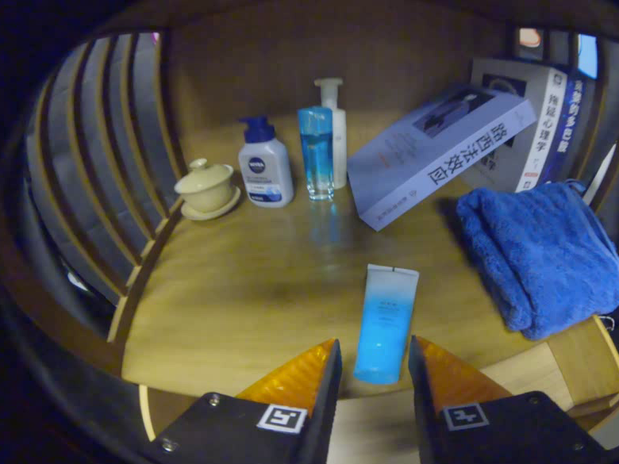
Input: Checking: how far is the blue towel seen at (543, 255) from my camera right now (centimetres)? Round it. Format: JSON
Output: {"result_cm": 15}
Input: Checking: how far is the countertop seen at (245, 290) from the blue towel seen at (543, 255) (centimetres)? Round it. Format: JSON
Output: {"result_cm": 27}
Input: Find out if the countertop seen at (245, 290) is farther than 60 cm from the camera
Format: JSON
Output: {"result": false}
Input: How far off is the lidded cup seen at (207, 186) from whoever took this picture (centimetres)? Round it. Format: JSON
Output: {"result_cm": 31}
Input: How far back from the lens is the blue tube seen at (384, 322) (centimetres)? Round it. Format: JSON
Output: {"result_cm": 17}
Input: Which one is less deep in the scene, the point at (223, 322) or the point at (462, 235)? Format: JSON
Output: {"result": "point at (223, 322)"}
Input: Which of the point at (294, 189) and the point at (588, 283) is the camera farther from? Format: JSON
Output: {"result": "point at (294, 189)"}
